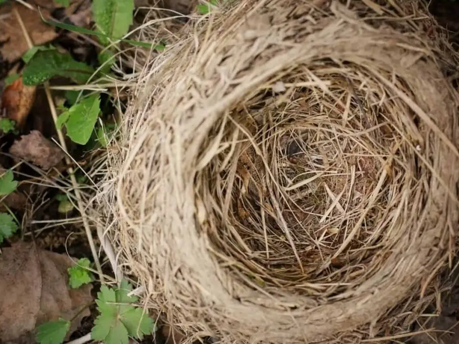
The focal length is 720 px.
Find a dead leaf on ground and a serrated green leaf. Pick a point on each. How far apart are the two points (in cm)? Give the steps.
Dead leaf on ground: at (37, 150), depth: about 31.5 cm
Serrated green leaf: at (54, 68), depth: about 31.0 cm
Difference in the image plane: about 3.6 cm
Depth difference = 31.5 - 31.0 = 0.5 cm
Total distance = sqrt(difference in the image plane^2 + depth difference^2) = sqrt(3.6^2 + 0.5^2) = 3.6 cm
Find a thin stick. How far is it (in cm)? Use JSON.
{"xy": [67, 160], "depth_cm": 31.9}
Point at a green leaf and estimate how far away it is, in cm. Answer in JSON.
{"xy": [101, 35], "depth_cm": 30.2}
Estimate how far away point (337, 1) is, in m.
0.258
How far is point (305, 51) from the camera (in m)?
0.254
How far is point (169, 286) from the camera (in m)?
0.269
